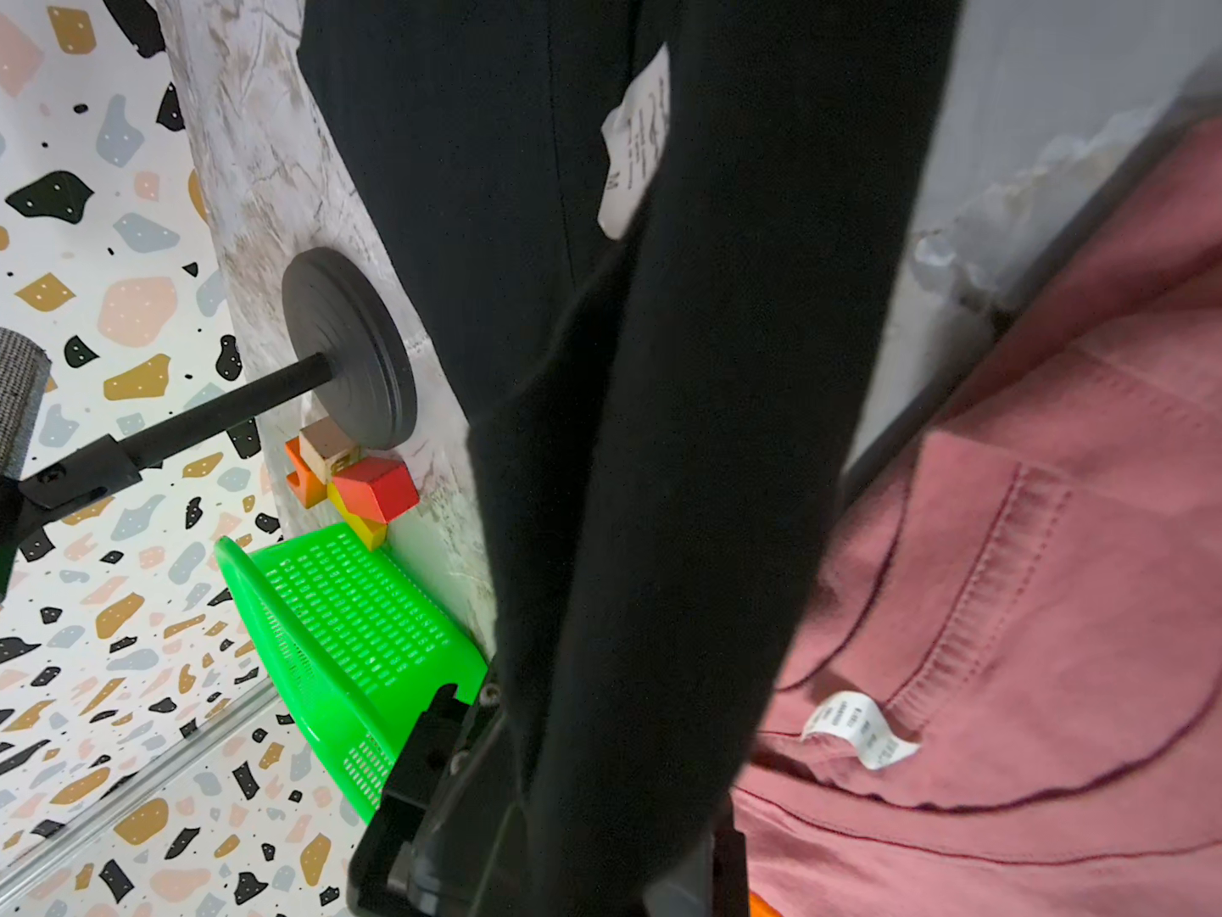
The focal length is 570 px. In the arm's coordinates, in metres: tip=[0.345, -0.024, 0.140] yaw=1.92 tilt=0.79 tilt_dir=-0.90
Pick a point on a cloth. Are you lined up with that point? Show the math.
Cloth: at (1102, 588)
Where the gripper would land if it went straight down: (850, 499)
Gap right in the picture ~ 0.053 m
Gap up in the picture ~ 0.012 m (as if seen from straight overhead; perspective puts the point's pixel below the landing spot)
Picture right, in the arm's axes = (cos(yaw), sin(yaw)) = (cos(1.92), sin(1.92)) = (-0.342, 0.940)
Picture up, in the arm's axes = (-sin(yaw), cos(yaw)) = (-0.940, -0.342)
Move = gap right * picture right + gap up * picture up = 0.053 * (-0.342, 0.940) + 0.012 * (-0.940, -0.342) = (-0.029, 0.046) m
Goal = tip + move = (0.345, -0.024) + (-0.029, 0.046) = (0.316, 0.022) m
Distance to move = sqrt((-0.029)**2 + 0.046**2) = 0.054 m
Lined up (within 0.02 m)? 0.054 >= 0.02, so no
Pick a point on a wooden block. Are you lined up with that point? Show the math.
Wooden block: at (379, 489)
Where the gripper would land if it went straight down: (850, 499)
Gap right in the picture ~ -0.253 m
Gap up in the picture ~ -0.124 m
Picture right, in the arm's axes = (cos(yaw), sin(yaw)) = (cos(1.92), sin(1.92)) = (-0.342, 0.940)
Picture up, in the arm's axes = (-sin(yaw), cos(yaw)) = (-0.940, -0.342)
Move = gap right * picture right + gap up * picture up = -0.253 * (-0.342, 0.940) + (-0.124) * (-0.940, -0.342) = (0.203, -0.195) m
Goal = tip + move = (0.345, -0.024) + (0.203, -0.195) = (0.548, -0.219) m
Distance to move = sqrt(0.203**2 + (-0.195)**2) = 0.281 m
Lined up (within 0.02 m)? 0.281 >= 0.02, so no
